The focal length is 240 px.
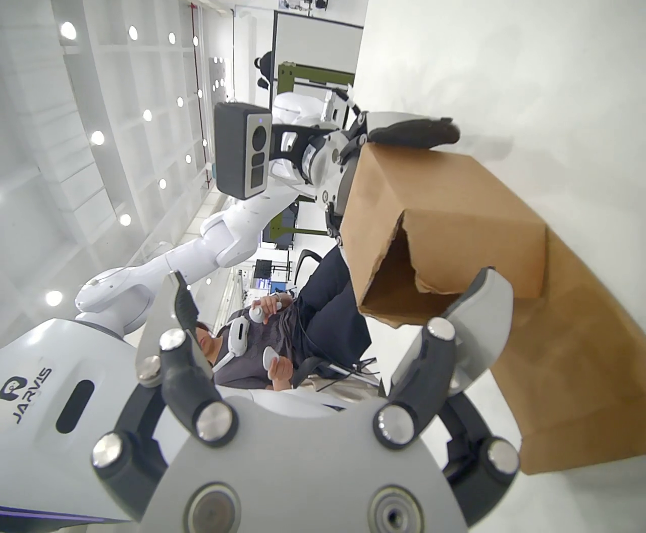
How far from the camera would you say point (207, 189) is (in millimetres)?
7114

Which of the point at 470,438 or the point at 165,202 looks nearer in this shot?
the point at 470,438

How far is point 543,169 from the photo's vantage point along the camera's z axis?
0.112m

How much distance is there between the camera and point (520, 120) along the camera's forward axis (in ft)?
0.407

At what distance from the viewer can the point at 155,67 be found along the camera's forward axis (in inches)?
194.06

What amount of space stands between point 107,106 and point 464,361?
6.028 meters

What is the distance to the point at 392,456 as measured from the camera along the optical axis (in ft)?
0.165

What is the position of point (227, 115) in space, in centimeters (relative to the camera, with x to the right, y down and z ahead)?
(-6.4, -10.4, 18.0)

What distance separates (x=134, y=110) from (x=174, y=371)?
21.047 feet

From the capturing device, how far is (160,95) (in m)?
5.208

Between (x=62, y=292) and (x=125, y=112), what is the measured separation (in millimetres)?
3479

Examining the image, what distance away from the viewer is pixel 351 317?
27.06 inches

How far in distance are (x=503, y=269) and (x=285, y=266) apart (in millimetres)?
5556

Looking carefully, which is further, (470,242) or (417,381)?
(470,242)

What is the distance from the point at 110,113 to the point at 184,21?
3.383m

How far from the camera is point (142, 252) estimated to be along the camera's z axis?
524.5 cm

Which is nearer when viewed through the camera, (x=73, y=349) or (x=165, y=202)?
(x=73, y=349)

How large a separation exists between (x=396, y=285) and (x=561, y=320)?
0.081 metres

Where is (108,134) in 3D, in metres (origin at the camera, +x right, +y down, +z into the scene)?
(-3.703, -2.155, 4.203)

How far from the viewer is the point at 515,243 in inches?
4.33

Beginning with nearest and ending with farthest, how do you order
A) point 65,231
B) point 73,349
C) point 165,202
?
point 73,349 < point 65,231 < point 165,202

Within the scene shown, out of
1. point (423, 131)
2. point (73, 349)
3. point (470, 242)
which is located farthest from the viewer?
point (73, 349)

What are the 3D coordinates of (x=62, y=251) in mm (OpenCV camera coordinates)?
(-4107, -15, 3760)
